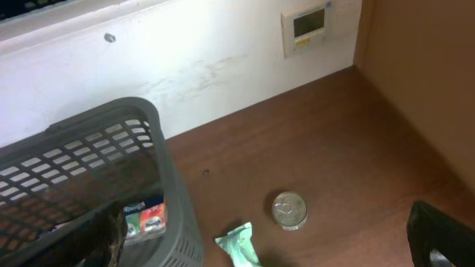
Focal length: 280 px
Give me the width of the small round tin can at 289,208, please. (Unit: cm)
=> 7.1
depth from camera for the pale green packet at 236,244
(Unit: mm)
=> 534
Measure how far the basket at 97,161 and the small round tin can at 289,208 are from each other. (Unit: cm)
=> 39.9
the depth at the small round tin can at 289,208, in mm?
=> 582
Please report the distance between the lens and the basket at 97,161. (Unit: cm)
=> 53.7
